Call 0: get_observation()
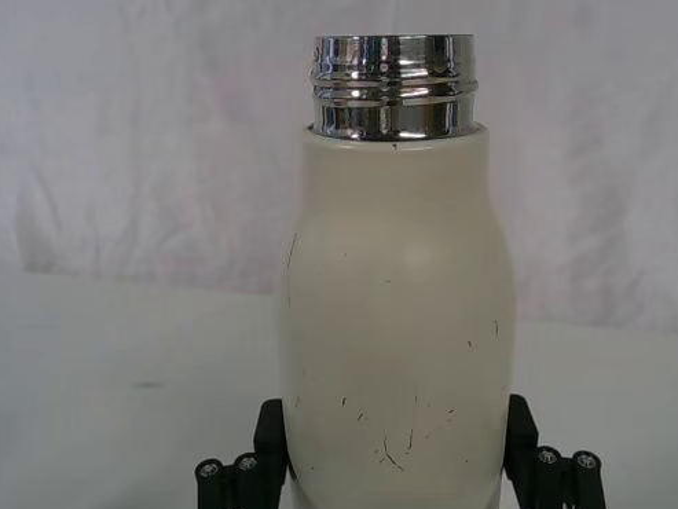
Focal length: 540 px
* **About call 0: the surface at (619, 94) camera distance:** 46.2 centimeters
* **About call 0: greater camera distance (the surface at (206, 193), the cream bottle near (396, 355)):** The surface at (206, 193)
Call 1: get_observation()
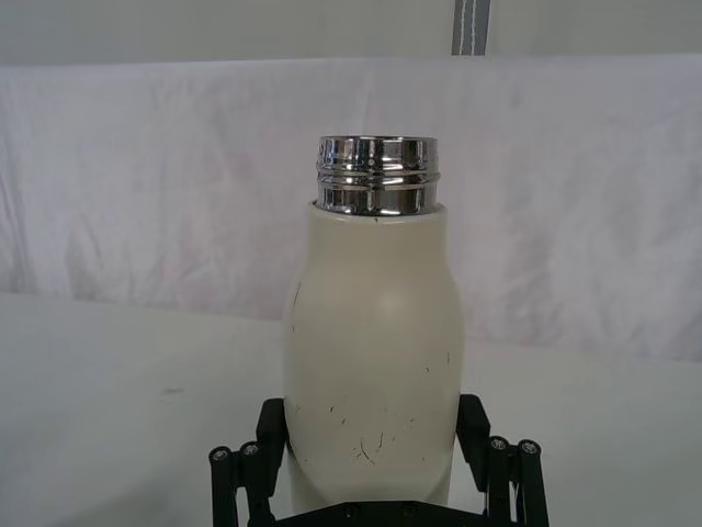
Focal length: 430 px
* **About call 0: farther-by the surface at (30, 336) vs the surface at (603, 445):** 15.6 centimeters
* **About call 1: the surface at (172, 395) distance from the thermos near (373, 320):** 32.1 centimeters
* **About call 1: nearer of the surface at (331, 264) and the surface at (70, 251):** The surface at (331, 264)
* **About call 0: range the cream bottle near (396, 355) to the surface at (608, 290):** 46.4 centimeters
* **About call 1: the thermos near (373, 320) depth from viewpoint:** 13.4 centimeters
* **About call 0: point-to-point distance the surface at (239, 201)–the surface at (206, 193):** 3.9 centimeters
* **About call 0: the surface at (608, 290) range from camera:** 52.0 centimeters
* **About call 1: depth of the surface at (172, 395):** 38.9 centimeters
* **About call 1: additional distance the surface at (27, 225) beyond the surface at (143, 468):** 34.9 centimeters
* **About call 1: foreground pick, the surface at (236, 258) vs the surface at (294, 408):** The surface at (294, 408)
